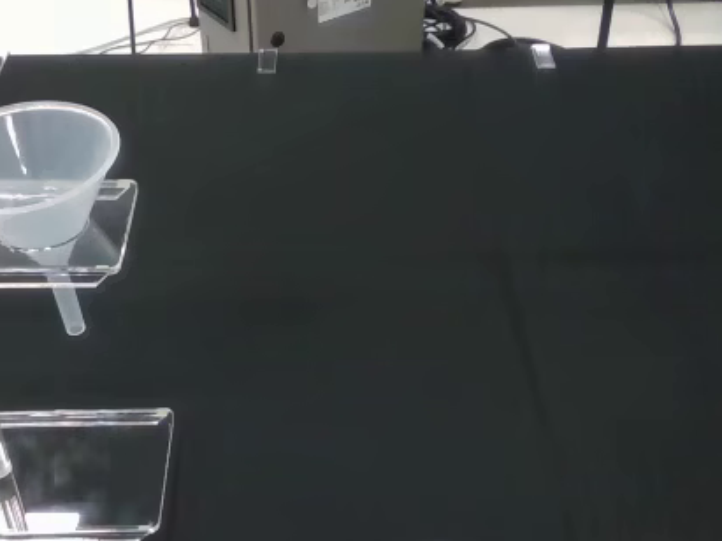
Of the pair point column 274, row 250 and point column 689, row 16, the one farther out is point column 689, row 16.
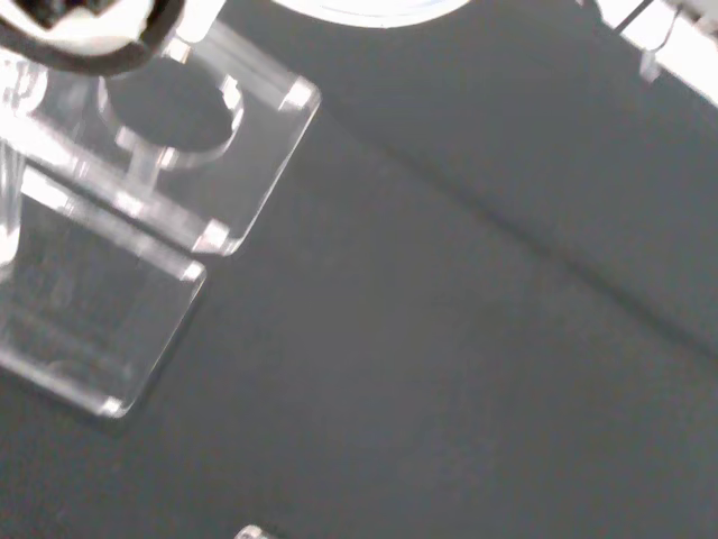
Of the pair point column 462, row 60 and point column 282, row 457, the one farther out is point column 462, row 60.
